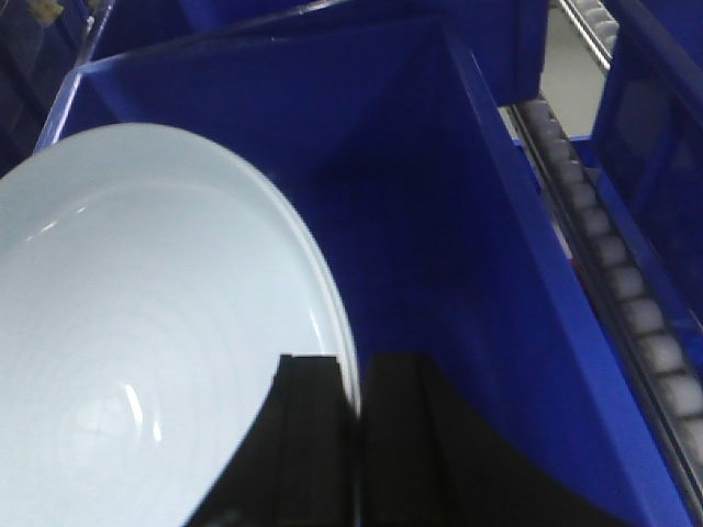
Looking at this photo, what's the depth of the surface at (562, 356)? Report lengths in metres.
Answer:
~0.281 metres
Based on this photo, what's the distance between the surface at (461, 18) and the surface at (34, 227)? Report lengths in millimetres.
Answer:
~492 millimetres
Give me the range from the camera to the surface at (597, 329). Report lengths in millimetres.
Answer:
~265 millimetres
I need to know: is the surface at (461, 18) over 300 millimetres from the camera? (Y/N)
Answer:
Y
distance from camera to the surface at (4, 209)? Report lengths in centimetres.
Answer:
~16.5 centimetres
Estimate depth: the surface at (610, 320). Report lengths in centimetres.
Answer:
~48.6 centimetres
